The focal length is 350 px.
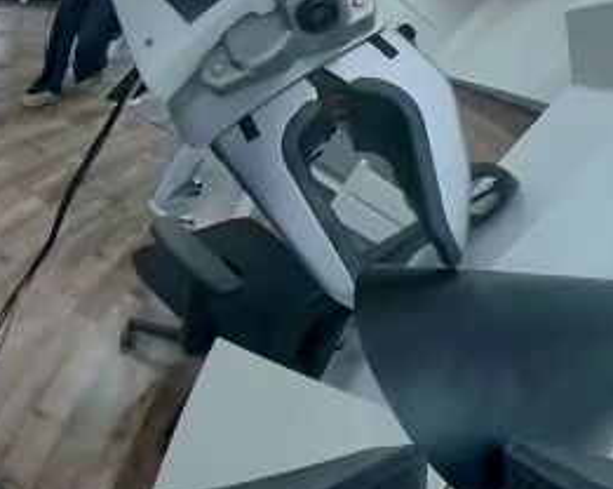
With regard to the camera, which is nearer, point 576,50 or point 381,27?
point 381,27

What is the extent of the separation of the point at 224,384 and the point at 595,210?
29.12 inches

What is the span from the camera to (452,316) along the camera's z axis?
0.389 ft

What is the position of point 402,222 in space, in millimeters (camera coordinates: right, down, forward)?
(352, -87, 1317)

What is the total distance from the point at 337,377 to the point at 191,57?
109.2 centimetres

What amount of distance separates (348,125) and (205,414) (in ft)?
1.271

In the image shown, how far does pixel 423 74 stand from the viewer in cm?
14.5

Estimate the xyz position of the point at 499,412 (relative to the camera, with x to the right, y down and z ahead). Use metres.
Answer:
(0.059, 0.057, 0.097)

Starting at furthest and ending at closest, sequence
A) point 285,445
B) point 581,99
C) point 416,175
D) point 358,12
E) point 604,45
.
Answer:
point 581,99
point 604,45
point 285,445
point 416,175
point 358,12

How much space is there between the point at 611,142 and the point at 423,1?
19.139 feet

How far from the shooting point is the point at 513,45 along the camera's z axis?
1.781 meters

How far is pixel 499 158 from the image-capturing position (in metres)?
1.396

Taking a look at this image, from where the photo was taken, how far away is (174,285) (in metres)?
1.015

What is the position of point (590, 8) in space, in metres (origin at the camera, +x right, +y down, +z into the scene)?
(0.606, -0.607, 0.581)

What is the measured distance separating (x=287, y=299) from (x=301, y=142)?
873mm

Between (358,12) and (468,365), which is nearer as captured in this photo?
(468,365)

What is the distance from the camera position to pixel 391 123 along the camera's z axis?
16.5 centimetres

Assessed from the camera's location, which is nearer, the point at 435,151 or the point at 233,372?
the point at 435,151

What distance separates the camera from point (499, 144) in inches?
58.24

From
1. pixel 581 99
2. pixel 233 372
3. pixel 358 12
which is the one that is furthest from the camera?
pixel 581 99

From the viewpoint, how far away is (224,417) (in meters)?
0.438

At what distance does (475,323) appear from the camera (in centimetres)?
11.4

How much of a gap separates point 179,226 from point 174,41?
82.3 cm
